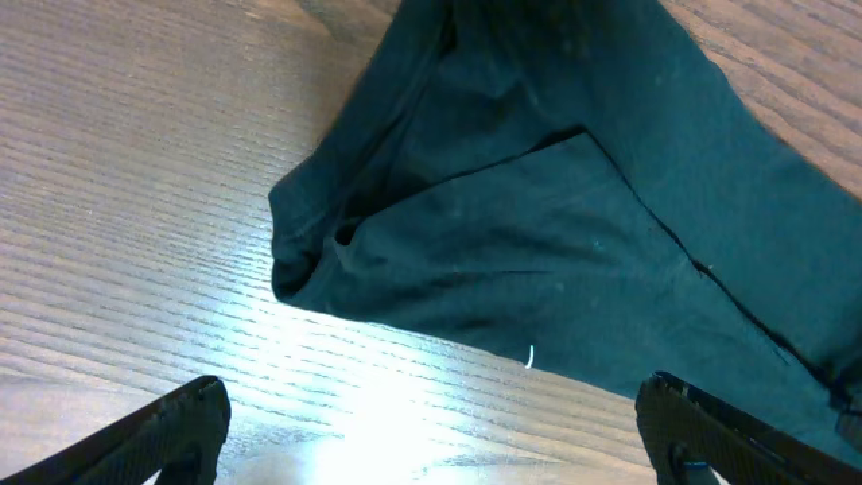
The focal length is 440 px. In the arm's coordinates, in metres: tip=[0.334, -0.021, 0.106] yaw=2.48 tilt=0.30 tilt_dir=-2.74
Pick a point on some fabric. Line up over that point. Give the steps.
Fabric: pixel (546, 197)
Where the gripper would land: (396, 266)
Gap right in the image ≈ 0.072 m
Gap up in the image ≈ 0.033 m
Image right, in the arm's axes = (cos(yaw), sin(yaw)) = (cos(2.48), sin(2.48)) = (-0.789, 0.614)
Image up, in the arm's axes = (-sin(yaw), cos(yaw)) = (-0.614, -0.789)
Move = gap right × image right + gap up × image up = 0.072 × (-0.789, 0.614) + 0.033 × (-0.614, -0.789) = (-0.077, 0.018) m
New position = tip + move = (0.334, -0.021) + (-0.077, 0.018) = (0.257, -0.003) m
Distance to move = √((-0.077)² + 0.018²) = 0.079 m
Already lined up (within 0.02 m)? 0.079 ≥ 0.02, so no
